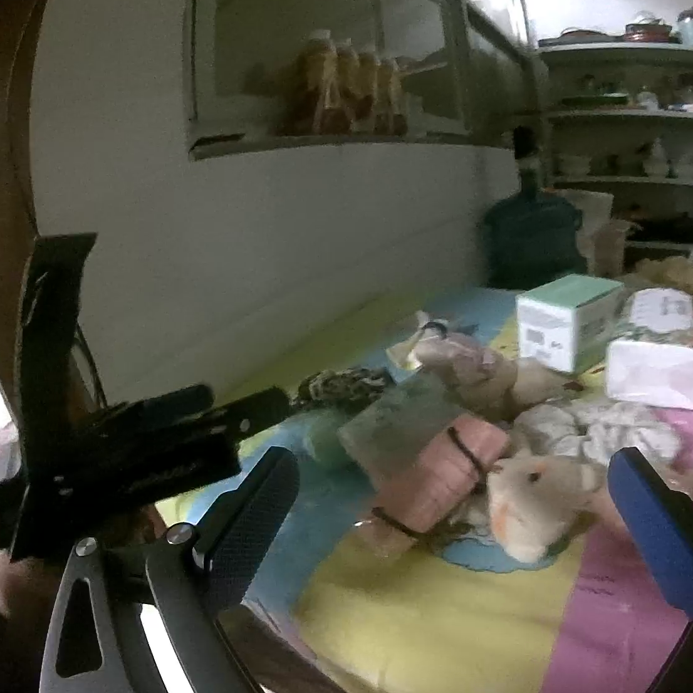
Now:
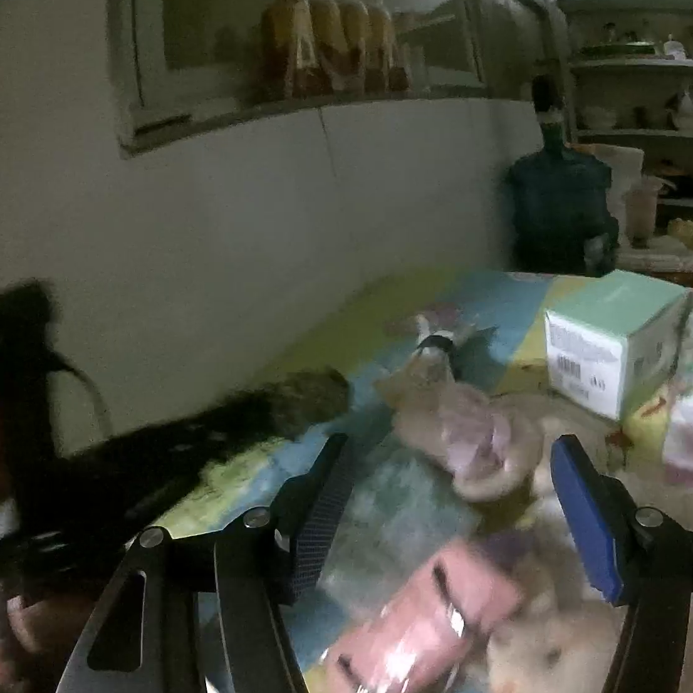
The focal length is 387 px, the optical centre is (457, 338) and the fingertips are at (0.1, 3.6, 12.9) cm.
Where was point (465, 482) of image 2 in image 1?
[465, 388]
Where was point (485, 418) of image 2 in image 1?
[477, 349]
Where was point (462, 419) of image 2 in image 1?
[462, 347]
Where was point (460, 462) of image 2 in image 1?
[461, 373]
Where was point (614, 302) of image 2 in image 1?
[568, 290]
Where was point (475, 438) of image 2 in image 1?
[472, 358]
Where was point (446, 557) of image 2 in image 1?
[456, 423]
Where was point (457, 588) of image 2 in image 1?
[464, 438]
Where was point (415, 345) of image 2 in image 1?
[417, 329]
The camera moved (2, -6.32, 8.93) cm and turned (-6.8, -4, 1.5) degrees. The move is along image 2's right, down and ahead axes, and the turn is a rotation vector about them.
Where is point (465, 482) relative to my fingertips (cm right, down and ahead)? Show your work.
Same point in image 1: (465, 388)
Lens distortion: small
Corrected for the turn = (465, 388) rotated by (6.8, 4, -1.5) degrees = (493, 341)
Parallax in y = 341 - 482 = -141 px
Pixels from centre = 341 - 338 = 3 px
Depth = (focal length * move down - pixels from centre * move ahead) / parallax = (387 * (-6.32) - 3 * 8.93) / (-141) = (-2445.84 - 26.79) / (-141) = -2472.63 / (-141) = 17.5 cm
Right of the camera ~ 0.4 cm
Down from the camera ~ 6.9 cm
From the fingertips = (right, down, depth) - fingertips = (0.4, 6.9, 17.5) - (0.1, 3.6, 12.9) = (0.3, 3.3, 4.6) cm
Between the fingers? no
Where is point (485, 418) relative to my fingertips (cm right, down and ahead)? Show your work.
Same point in image 1: (477, 349)
Lens distortion: small
Corrected for the turn = (477, 349) rotated by (6.8, 4, -1.5) degrees = (504, 302)
Parallax in y = 302 - 418 = -116 px
Pixels from centre = 302 - 338 = -36 px
Depth = (focal length * move down - pixels from centre * move ahead) / parallax = (387 * (-6.32) - (-36) * 8.93) / (-116) = (-2445.84 - (-321.48)) / (-116) = -2124.36 / (-116) = 18.3 cm
Right of the camera = (x - centre x) * depth / focal length = (485 - 457) * 18.3 / 387 = 1.3 cm
Down from the camera = (y - centre y) * depth / focal length = (418 - 338) * 18.3 / 387 = 3.8 cm
From the fingertips = (right, down, depth) - fingertips = (1.3, 3.8, 18.3) - (0.1, 3.6, 12.9) = (1.2, 0.2, 5.4) cm
Between the fingers? no
